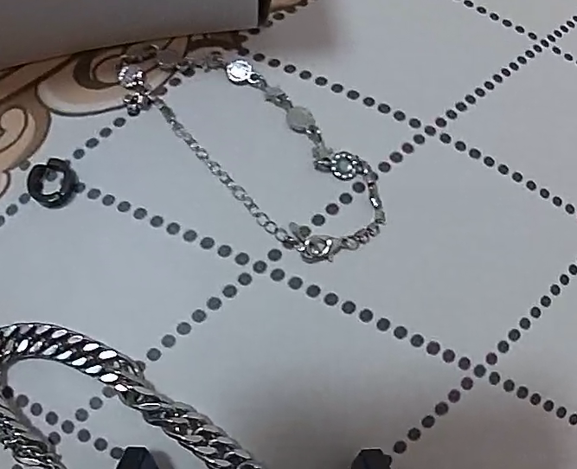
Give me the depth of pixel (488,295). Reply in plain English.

Looking through the camera, pixel (488,295) is about 0.134 m away.

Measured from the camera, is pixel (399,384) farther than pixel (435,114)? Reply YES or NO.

NO

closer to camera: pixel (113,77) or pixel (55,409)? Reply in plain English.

Looking at pixel (113,77) and pixel (55,409), what sits nearer the lens is pixel (55,409).

